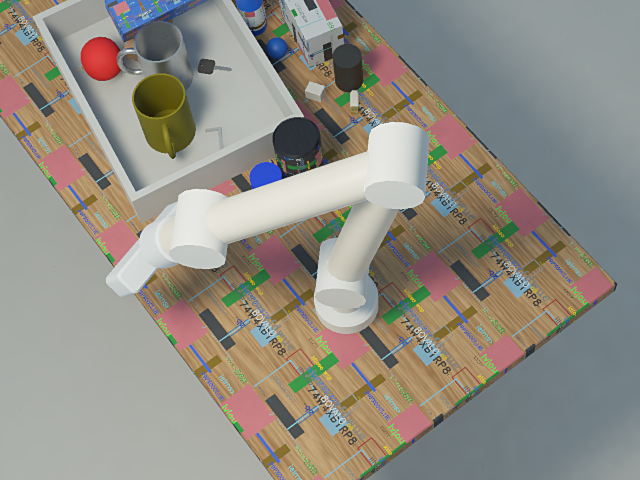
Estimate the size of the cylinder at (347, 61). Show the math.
Physical size ≈ 8.0 cm
Edge pixels: (346, 44), (349, 91)
Apparent size = √((349 − 346)² + (91 − 44)²) = 47 px
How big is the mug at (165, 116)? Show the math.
Physical size ≈ 13.2 cm
Edge pixels: (151, 75), (177, 151)
Apparent size = √((177 − 151)² + (151 − 75)²) = 80 px
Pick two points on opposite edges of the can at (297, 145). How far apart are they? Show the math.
Physical size ≈ 7.2 cm
Edge pixels: (274, 150), (320, 141)
Apparent size = √((320 − 274)² + (150 − 141)²) = 47 px
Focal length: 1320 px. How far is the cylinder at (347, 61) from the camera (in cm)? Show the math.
Depth = focal length × physical size / apparent size = 1320 × 8.0 / 47 = 224.7 cm
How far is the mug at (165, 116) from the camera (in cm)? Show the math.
Depth = focal length × physical size / apparent size = 1320 × 13.2 / 80 = 217.8 cm
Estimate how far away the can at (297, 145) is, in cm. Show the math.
Depth = focal length × physical size / apparent size = 1320 × 7.2 / 47 = 202.2 cm
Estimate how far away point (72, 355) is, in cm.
267.3
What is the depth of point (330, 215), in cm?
208.1
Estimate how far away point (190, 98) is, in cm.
219.0
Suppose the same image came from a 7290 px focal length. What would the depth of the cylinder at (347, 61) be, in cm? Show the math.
Depth = focal length × physical size / apparent size = 7290 × 8.0 / 47 = 1240.9 cm
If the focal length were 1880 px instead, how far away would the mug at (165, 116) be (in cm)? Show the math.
Depth = focal length × physical size / apparent size = 1880 × 13.2 / 80 = 310.2 cm
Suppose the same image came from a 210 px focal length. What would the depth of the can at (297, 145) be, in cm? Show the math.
Depth = focal length × physical size / apparent size = 210 × 7.2 / 47 = 32.2 cm
